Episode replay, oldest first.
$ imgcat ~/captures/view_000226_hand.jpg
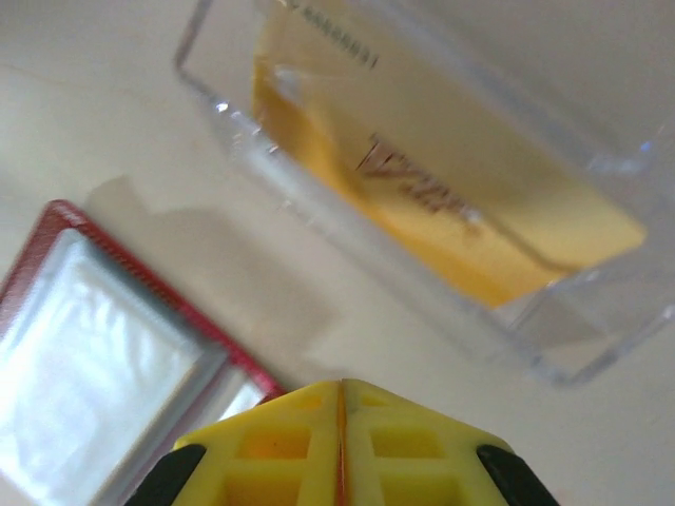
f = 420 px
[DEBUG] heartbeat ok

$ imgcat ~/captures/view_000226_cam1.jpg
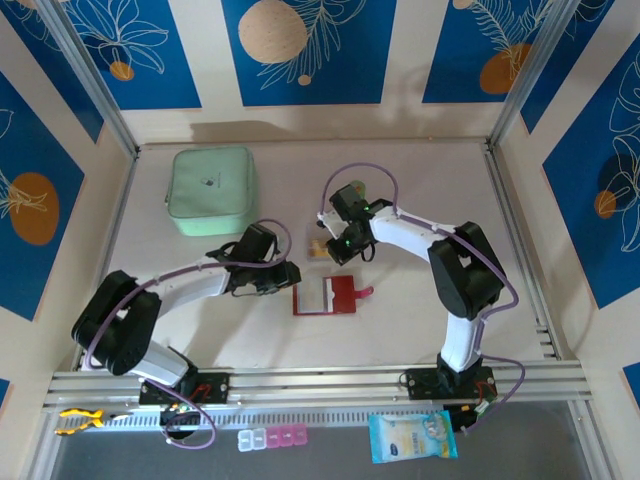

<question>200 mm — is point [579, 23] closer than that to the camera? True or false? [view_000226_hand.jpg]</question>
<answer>True</answer>
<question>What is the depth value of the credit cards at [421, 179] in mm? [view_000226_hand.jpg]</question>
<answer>About 87 mm from the camera.</answer>
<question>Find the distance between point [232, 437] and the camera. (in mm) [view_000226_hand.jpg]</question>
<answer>65 mm from the camera.</answer>
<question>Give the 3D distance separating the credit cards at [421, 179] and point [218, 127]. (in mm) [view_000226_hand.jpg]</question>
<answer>About 75 mm apart.</answer>
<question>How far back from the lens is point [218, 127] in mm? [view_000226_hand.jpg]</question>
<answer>About 131 mm from the camera.</answer>
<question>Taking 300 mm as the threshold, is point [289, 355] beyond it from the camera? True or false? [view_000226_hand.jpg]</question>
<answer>False</answer>
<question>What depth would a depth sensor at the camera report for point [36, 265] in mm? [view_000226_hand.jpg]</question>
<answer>Depth: 148 mm.</answer>
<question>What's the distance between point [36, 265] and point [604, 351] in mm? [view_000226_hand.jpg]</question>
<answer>Best guess: 188 mm.</answer>
